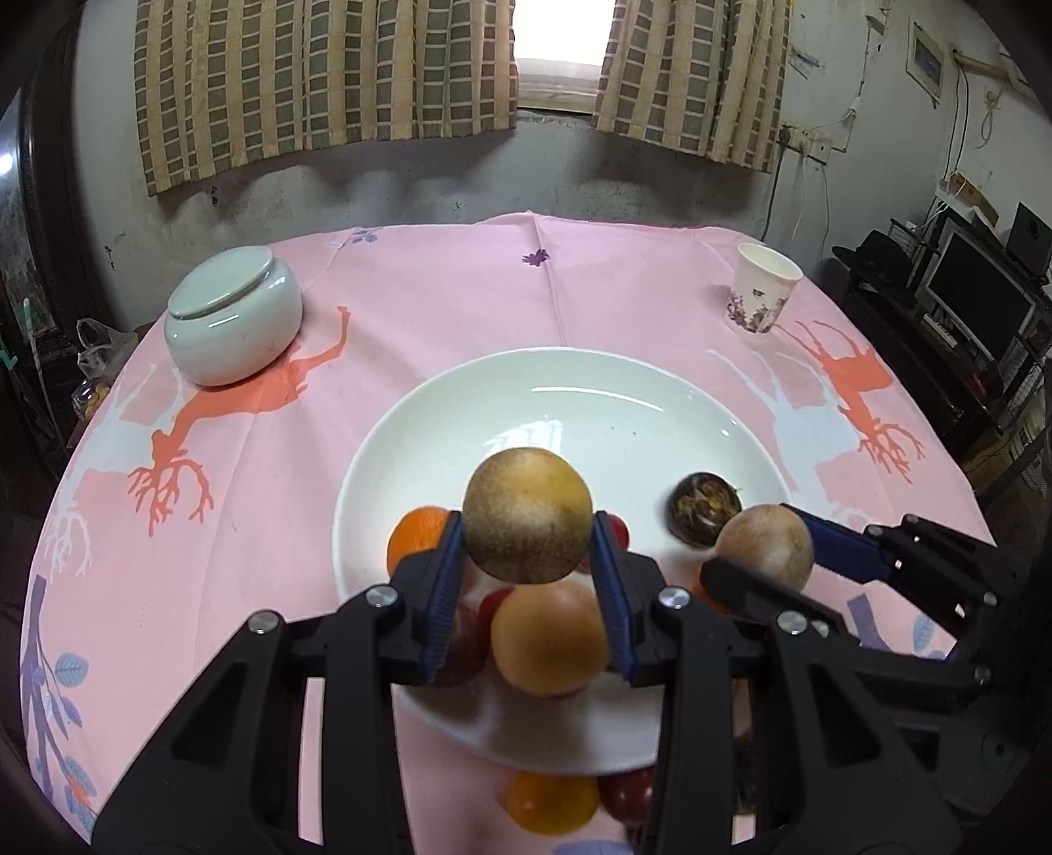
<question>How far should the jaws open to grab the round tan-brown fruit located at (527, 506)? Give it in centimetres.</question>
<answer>3.5 centimetres</answer>
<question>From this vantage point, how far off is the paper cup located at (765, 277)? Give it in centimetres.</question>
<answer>31.2 centimetres</answer>
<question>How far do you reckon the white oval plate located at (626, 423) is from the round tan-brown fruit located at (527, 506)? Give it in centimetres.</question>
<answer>18.3 centimetres</answer>
